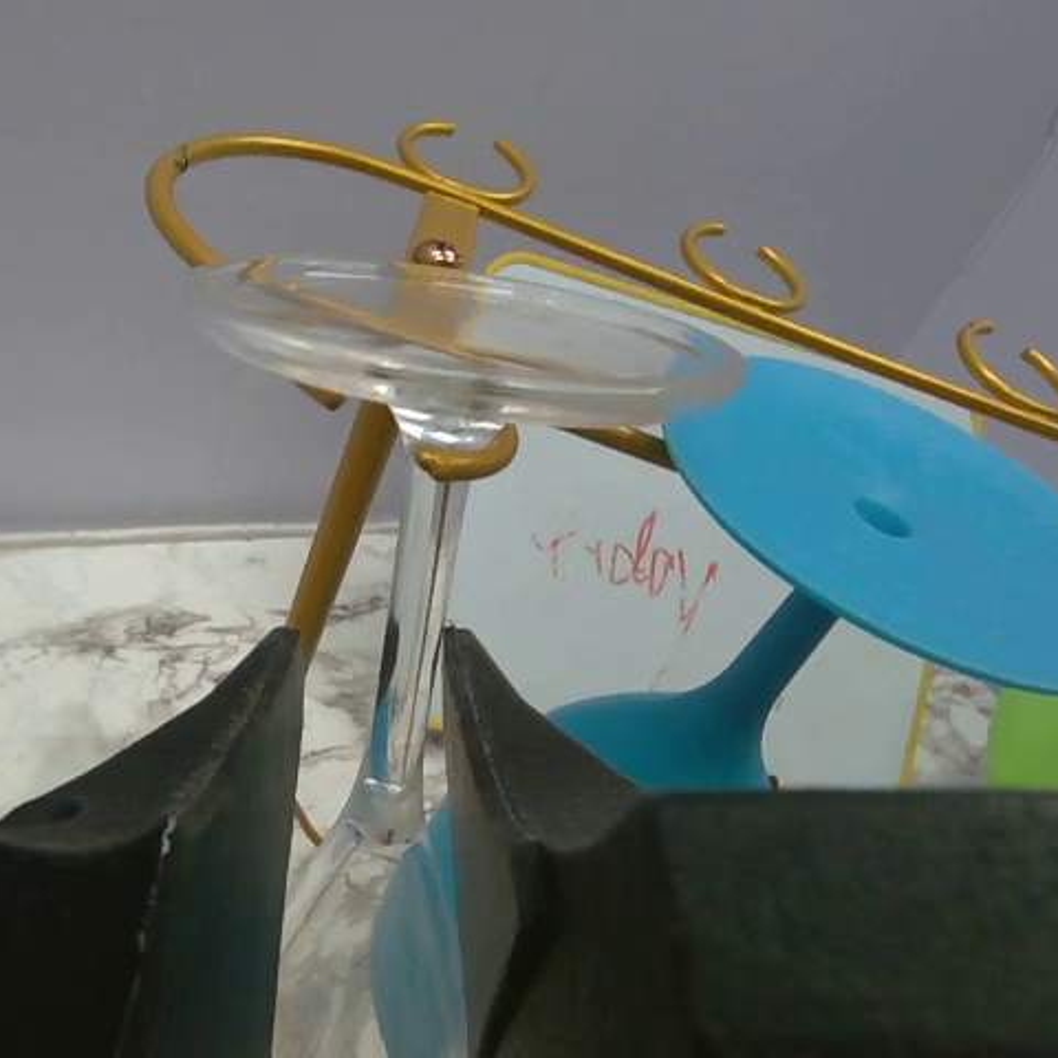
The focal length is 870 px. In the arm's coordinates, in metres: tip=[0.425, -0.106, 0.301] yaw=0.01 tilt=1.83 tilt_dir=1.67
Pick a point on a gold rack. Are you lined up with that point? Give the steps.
Gold rack: at (452, 208)
Going straight down, the gripper lands: below the picture
Offset right in the picture ~ -0.001 m
Offset up in the picture ~ 0.080 m
Picture right, in the arm's axes = (cos(yaw), sin(yaw)) = (cos(0.01), sin(0.01)) = (1.000, 0.010)
Picture up, in the arm's axes = (-sin(yaw), cos(yaw)) = (-0.010, 1.000)
Move = offset right * picture right + offset up * picture up = -0.001 * (1.000, 0.010) + 0.080 * (-0.010, 1.000) = (-0.002, 0.080) m
New position = tip + move = (0.425, -0.106) + (-0.002, 0.080) = (0.423, -0.026) m
Distance to move = sqrt((-0.002)**2 + 0.080**2) = 0.080 m
Lined up (within 0.02 m)? 0.080 >= 0.02, so no
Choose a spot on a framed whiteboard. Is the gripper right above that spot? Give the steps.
Framed whiteboard: at (598, 583)
Going straight down, the gripper lands: below the picture
Offset right in the picture ~ 0.176 m
Offset up in the picture ~ 0.295 m
Picture right, in the arm's axes = (cos(yaw), sin(yaw)) = (cos(0.01), sin(0.01)) = (1.000, 0.010)
Picture up, in the arm's axes = (-sin(yaw), cos(yaw)) = (-0.010, 1.000)
Move = offset right * picture right + offset up * picture up = 0.176 * (1.000, 0.010) + 0.295 * (-0.010, 1.000) = (0.173, 0.297) m
New position = tip + move = (0.425, -0.106) + (0.173, 0.297) = (0.598, 0.191) m
Distance to move = sqrt(0.173**2 + 0.297**2) = 0.344 m
Lined up (within 0.02 m)? 0.344 >= 0.02, so no
